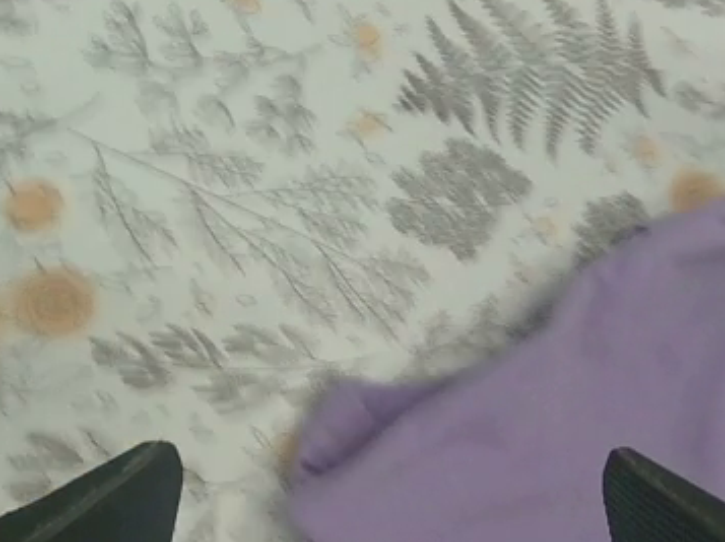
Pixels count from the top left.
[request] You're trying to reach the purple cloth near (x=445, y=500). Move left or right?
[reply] Right.
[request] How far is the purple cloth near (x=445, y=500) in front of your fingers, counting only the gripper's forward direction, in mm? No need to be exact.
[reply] Around 73 millimetres.
